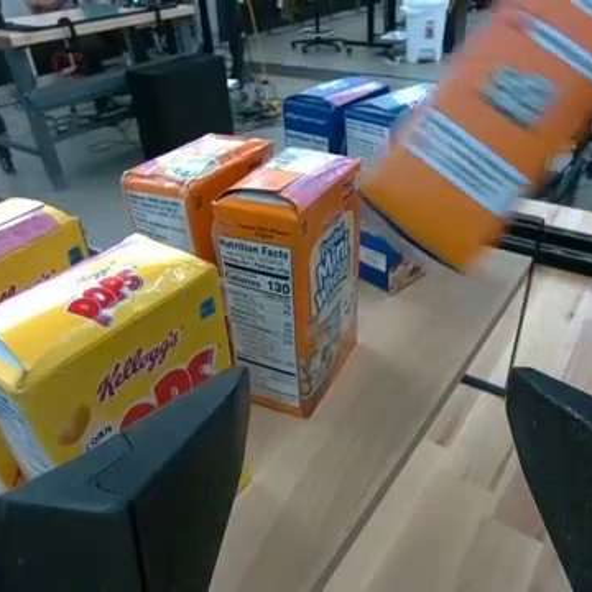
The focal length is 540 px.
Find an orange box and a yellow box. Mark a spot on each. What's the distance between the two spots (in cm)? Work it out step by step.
Orange box: at (540, 64), depth ≈ 15.1 cm
Yellow box: at (101, 344), depth ≈ 15.5 cm
Difference across the image ≈ 15.0 cm
Depth difference = 15.5 - 15.1 = 0.4 cm
Total distance = √(difference across the image² + depth difference²) = √(15.0² + 0.4²) = 15.0 cm
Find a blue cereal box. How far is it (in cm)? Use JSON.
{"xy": [313, 107], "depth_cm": 34.6}
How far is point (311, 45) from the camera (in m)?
6.089
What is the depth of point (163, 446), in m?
0.071
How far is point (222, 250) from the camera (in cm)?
23.8
